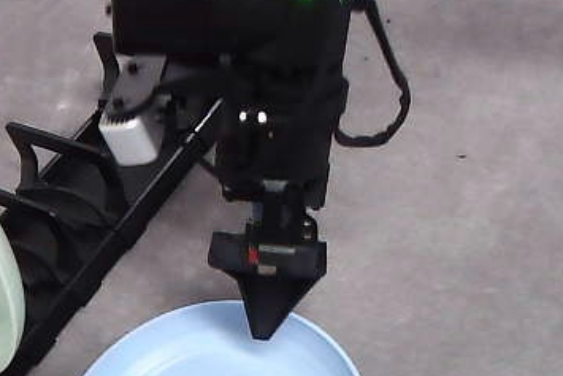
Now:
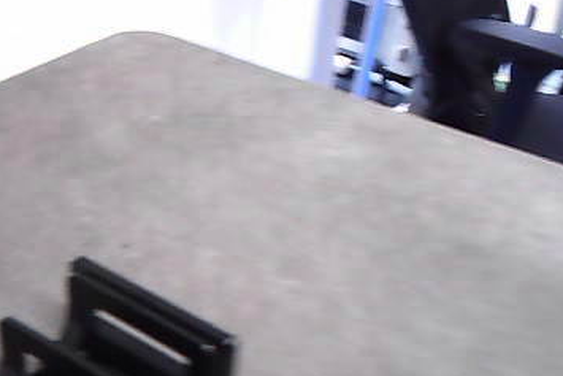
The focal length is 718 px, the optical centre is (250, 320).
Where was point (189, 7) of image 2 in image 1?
out of view
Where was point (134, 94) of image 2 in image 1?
out of view
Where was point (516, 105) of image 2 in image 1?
out of view
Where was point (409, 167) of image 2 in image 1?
out of view
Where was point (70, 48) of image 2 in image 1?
out of view
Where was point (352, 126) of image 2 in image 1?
out of view
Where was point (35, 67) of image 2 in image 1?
out of view
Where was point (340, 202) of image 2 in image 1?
out of view
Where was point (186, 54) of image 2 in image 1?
out of view
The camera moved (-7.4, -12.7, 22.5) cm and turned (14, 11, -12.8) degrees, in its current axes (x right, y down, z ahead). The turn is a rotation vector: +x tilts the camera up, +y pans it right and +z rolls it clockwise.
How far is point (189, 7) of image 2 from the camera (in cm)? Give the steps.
Same point in image 1: out of view, so can't triangulate
Depth ≈ 98.6 cm
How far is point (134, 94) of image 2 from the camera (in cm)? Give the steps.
Same point in image 1: out of view, so can't triangulate
Depth ≈ 77.3 cm
